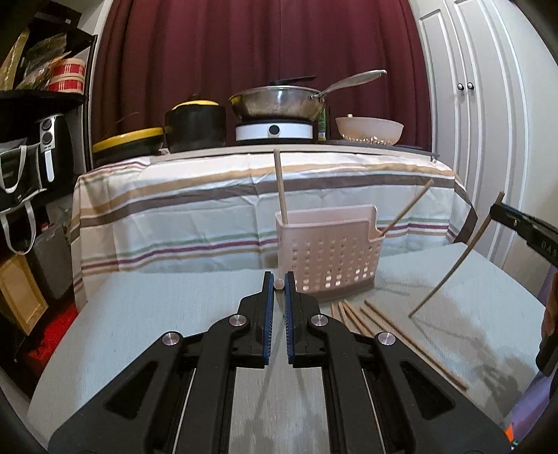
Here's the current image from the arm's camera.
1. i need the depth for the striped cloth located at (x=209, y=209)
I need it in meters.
Approx. 0.498 m
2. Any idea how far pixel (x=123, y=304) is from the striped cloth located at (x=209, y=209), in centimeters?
Approx. 29.7 cm
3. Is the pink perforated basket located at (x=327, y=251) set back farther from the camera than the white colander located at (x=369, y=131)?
No
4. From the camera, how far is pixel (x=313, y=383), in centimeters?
Approx. 20.7 cm
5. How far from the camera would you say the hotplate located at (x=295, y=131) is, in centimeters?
Approx. 58.3 cm
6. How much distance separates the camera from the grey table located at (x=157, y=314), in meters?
Approx. 0.312 m
